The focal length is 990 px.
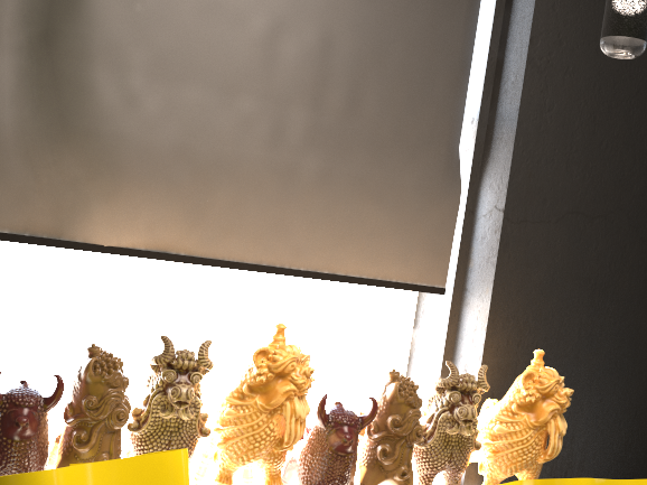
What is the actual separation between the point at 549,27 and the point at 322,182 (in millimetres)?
1159

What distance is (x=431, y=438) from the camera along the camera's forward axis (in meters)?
3.62

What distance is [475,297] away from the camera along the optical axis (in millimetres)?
4230

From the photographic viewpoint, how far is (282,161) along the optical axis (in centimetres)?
391

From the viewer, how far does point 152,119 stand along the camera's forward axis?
12.0 feet

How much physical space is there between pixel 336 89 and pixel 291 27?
308mm

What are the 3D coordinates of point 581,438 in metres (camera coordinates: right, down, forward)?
(1.13, 0.85, 4.39)

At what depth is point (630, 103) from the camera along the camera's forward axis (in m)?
4.35

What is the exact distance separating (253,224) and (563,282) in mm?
1383

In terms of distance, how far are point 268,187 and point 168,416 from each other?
112 centimetres

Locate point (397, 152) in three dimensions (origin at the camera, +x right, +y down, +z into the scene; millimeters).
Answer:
(310, -375, 4135)

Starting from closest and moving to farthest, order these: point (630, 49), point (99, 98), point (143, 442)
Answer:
point (143, 442), point (99, 98), point (630, 49)

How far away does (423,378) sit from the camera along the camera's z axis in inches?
174

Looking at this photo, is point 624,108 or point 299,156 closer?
point 299,156

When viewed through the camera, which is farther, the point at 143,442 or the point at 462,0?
the point at 462,0

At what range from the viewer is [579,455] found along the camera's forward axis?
4.39 m

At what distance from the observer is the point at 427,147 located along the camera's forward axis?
420 centimetres

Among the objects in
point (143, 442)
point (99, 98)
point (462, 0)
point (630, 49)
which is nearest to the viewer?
point (143, 442)

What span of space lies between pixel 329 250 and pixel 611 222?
1281 millimetres

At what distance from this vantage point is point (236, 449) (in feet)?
10.7

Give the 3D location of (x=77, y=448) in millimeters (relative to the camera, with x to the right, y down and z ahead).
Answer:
(-749, 627, 3018)

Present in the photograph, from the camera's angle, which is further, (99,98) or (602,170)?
(602,170)

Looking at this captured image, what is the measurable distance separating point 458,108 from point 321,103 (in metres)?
0.65
